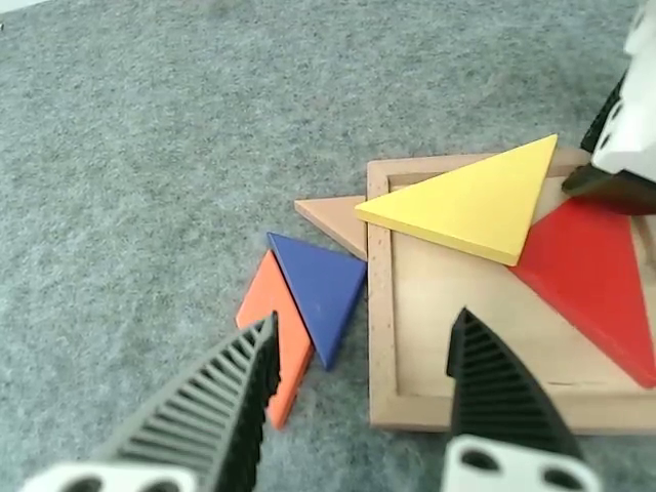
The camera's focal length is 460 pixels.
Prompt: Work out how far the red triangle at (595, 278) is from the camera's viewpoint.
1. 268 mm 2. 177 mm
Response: 2

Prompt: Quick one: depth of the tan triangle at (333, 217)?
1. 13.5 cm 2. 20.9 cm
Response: 2

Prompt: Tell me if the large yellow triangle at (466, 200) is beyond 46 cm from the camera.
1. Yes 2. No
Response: 2

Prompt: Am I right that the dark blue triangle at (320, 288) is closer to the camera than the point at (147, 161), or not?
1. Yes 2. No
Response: 1

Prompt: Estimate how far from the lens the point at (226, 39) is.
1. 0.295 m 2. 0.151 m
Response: 1

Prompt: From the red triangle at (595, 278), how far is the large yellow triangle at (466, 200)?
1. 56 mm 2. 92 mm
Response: 1

